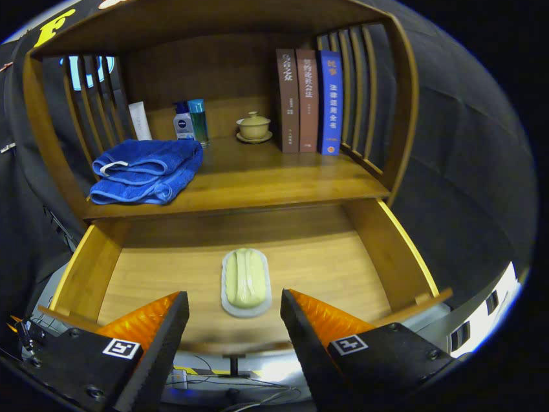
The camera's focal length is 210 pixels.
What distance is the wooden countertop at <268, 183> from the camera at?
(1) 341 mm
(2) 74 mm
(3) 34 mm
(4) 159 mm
(1) 341 mm

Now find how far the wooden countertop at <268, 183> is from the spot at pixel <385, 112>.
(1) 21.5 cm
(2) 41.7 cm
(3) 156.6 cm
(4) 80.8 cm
(4) 80.8 cm

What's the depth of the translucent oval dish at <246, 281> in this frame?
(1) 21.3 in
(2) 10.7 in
(2) 10.7 in

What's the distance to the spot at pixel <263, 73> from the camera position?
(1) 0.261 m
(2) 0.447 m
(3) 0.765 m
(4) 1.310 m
(2) 0.447 m

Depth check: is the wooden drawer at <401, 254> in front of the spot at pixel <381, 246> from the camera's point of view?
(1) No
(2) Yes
(2) Yes

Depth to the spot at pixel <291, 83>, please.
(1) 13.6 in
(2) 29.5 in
(1) 13.6 in

